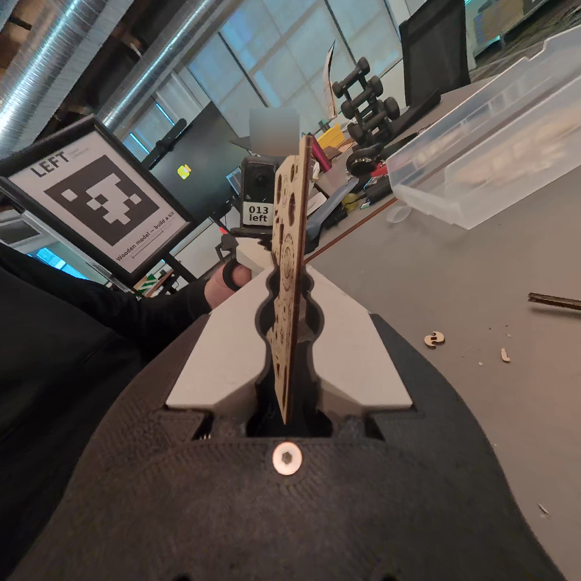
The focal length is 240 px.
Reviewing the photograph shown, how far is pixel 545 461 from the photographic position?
0.497 feet

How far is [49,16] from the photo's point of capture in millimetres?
2085

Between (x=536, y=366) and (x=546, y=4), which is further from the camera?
(x=546, y=4)

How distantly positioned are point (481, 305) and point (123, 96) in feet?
16.324

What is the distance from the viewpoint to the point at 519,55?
285.2cm

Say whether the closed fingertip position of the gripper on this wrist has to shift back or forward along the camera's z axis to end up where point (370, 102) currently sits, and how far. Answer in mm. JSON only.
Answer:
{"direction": "forward", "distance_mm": 848}

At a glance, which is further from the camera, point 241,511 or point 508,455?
point 508,455

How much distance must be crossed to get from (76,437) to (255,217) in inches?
10.93

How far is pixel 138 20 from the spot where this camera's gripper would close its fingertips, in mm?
5190

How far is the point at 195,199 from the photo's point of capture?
3526 mm

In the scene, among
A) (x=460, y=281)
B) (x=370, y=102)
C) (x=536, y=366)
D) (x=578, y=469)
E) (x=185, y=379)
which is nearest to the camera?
(x=185, y=379)

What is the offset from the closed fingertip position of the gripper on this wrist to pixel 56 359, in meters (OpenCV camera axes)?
(-0.225, 0.081, 0.081)

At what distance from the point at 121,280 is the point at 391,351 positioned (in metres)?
0.656

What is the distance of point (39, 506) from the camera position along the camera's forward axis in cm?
16.9

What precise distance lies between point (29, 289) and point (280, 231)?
0.298 meters

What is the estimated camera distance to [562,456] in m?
0.148

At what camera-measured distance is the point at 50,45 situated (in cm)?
218.0

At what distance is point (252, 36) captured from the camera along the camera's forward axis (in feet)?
12.602

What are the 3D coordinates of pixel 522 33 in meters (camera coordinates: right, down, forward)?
(3.253, -3.605, 3.414)

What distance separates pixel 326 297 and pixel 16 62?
12.842 ft

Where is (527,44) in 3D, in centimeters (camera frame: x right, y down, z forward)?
(286.7, -298.1, 294.8)

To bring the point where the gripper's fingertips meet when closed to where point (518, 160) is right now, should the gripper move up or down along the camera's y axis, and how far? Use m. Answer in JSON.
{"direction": "up", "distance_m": 0.139}

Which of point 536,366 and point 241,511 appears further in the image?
point 536,366

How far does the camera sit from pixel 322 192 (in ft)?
3.741

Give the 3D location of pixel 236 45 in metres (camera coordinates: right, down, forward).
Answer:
(-0.864, -3.891, 3.877)

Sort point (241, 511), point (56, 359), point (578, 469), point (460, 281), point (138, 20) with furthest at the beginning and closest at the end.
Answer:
point (138, 20)
point (460, 281)
point (56, 359)
point (578, 469)
point (241, 511)

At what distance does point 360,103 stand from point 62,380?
122.1 centimetres
